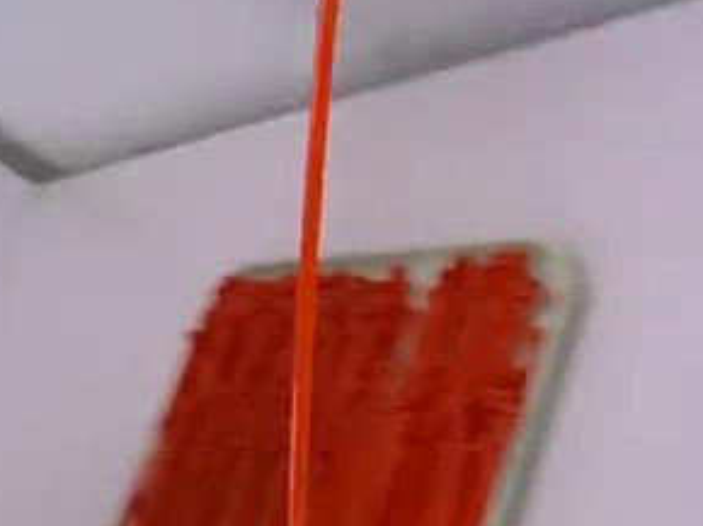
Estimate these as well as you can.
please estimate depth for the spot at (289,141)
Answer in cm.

65.2 centimeters

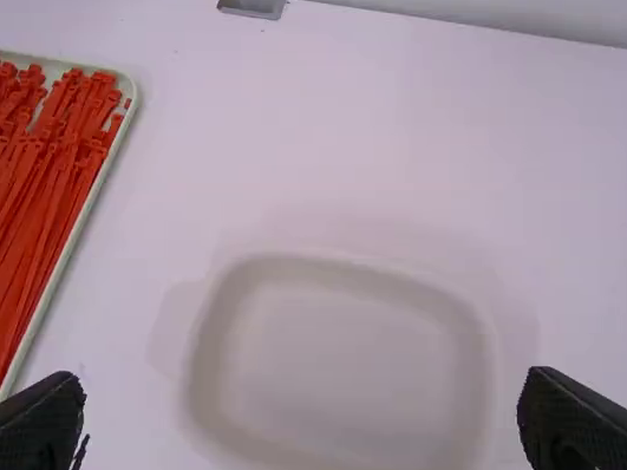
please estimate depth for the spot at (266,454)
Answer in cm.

29.5 centimeters

